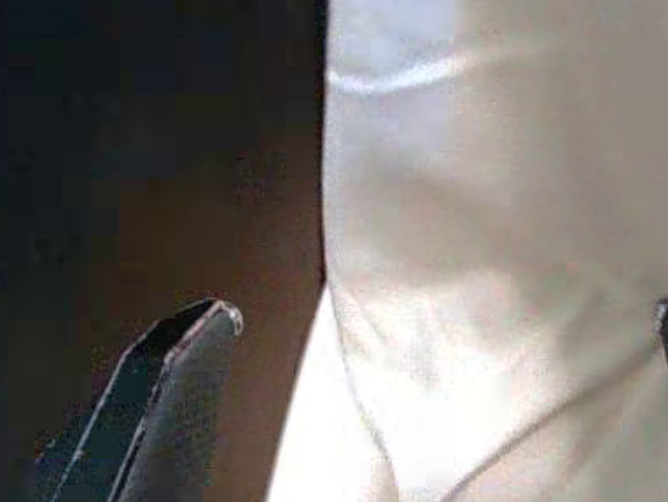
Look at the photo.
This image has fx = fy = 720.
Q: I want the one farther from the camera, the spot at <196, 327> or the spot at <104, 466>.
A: The spot at <196, 327>, it's more distant.
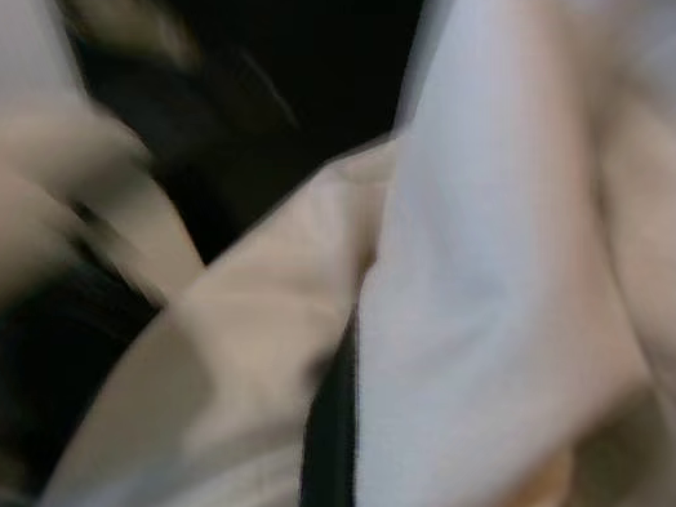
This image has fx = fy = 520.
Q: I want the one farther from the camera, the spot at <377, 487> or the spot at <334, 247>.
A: The spot at <334, 247>, it's more distant.
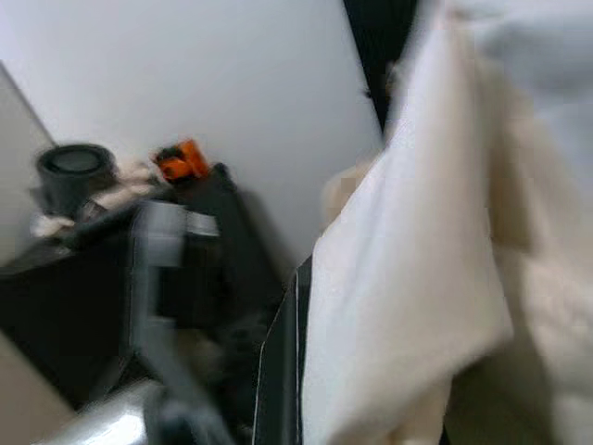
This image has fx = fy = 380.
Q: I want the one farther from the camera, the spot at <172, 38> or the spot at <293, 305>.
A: The spot at <172, 38>, it's more distant.
